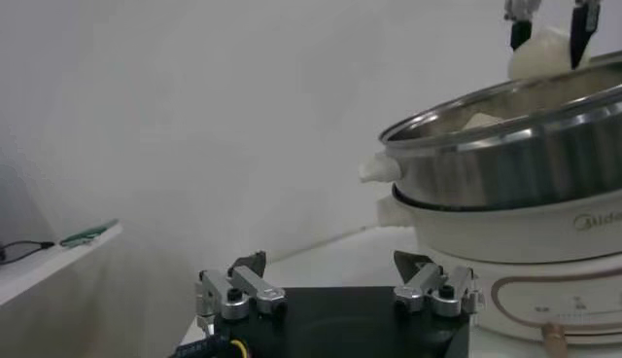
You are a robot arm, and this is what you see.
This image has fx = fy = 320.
The camera depth at the spot at 599,155 is 22.9 centimeters.
The camera depth at the spot at 369,231 is 70.5 centimeters.
The camera depth at the spot at 111,160 is 69.0 centimeters.
